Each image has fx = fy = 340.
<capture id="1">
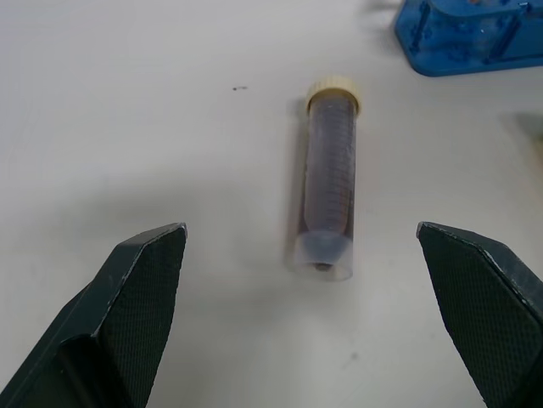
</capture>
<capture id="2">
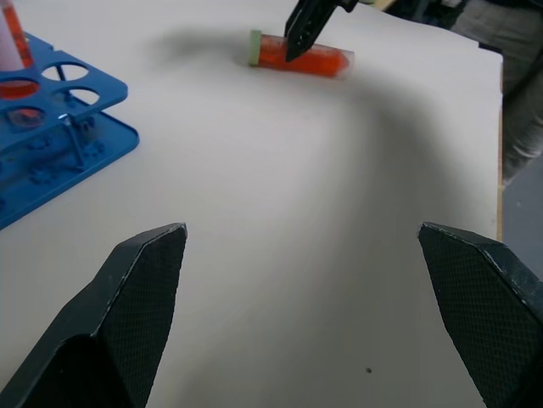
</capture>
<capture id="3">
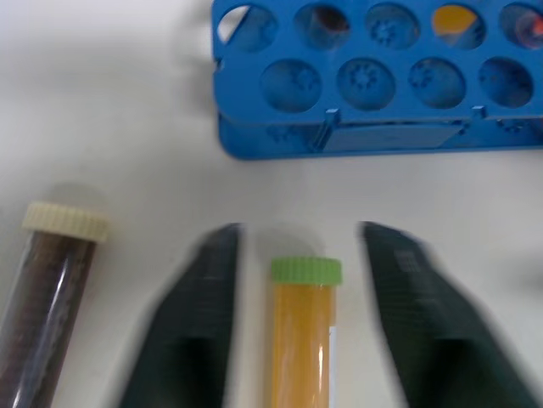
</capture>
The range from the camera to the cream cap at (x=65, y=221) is 14.7 centimetres.
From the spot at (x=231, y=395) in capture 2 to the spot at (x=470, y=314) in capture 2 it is 10.2 centimetres.
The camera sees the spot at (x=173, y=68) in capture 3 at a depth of 19.7 centimetres.
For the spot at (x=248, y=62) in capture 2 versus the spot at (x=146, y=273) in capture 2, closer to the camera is the spot at (x=146, y=273) in capture 2.
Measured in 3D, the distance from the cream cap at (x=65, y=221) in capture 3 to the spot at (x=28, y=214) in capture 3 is 2.0 centimetres.
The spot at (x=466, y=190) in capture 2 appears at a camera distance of 26.4 centimetres.
